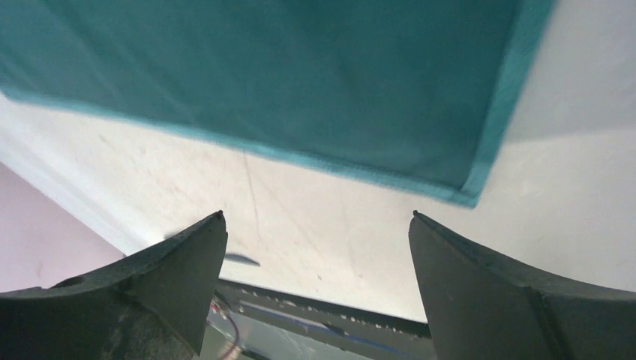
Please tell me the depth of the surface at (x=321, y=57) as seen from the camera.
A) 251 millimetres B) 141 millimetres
B
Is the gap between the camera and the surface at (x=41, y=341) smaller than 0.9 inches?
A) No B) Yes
A
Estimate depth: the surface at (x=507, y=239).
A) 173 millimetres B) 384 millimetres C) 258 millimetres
A
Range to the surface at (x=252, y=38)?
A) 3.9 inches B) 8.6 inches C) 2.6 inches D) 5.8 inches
D
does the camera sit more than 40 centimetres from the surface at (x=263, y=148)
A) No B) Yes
A
